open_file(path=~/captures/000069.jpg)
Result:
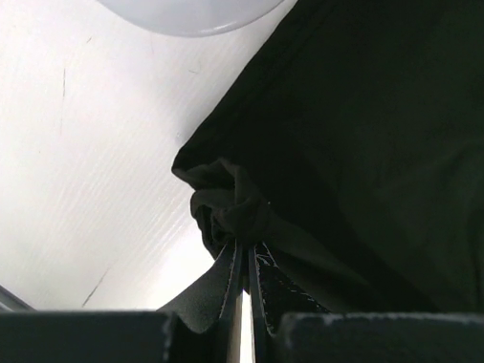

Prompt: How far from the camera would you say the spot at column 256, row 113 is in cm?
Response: Approximately 21.3 cm.

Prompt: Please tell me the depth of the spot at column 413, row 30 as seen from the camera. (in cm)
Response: 17.7 cm or so.

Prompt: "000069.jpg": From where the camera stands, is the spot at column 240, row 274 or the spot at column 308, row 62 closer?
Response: I'd say the spot at column 240, row 274.

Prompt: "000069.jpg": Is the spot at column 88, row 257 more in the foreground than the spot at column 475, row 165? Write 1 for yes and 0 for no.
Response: 0

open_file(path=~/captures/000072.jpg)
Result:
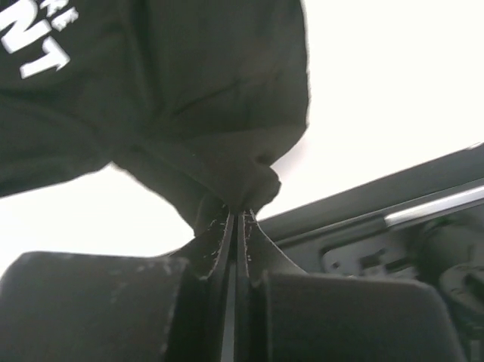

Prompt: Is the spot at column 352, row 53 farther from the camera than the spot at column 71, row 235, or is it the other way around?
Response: Probably the spot at column 71, row 235.

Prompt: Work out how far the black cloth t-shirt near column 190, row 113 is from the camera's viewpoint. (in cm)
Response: Depth: 23.5 cm.

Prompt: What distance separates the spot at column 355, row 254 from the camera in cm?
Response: 25.6 cm or so.

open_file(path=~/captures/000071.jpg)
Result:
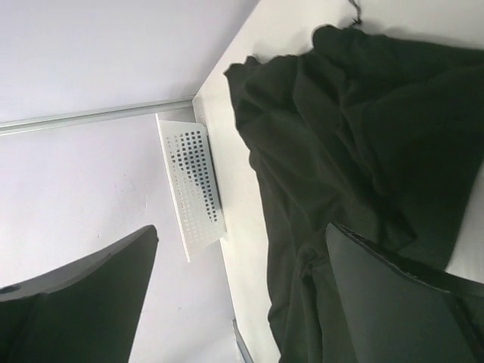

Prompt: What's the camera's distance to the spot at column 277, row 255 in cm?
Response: Roughly 33.7 cm.

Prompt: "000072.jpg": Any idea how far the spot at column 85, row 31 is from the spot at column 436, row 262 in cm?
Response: roughly 32.4 cm

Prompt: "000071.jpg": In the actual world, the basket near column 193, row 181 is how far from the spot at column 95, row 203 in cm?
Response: 35.7 cm

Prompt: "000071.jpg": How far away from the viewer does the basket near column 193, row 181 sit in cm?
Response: 67.1 cm or so.

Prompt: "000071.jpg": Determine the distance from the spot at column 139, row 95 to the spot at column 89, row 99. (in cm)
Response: Approximately 10.9 cm.

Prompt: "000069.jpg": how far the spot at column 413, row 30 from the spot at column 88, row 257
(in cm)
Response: Just about 27.0 cm.

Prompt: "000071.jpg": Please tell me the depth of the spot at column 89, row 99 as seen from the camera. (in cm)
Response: The camera is 63.7 cm from the spot at column 89, row 99.

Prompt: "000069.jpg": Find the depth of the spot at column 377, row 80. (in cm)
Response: 19.0 cm, roughly.

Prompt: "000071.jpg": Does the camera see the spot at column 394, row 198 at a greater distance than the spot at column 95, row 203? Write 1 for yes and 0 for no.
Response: 0

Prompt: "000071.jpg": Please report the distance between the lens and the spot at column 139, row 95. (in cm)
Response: Looks like 68.8 cm.

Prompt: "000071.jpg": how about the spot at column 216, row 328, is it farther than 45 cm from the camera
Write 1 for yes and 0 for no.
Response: 1

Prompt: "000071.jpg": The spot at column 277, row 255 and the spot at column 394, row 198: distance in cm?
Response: That's roughly 20.2 cm.

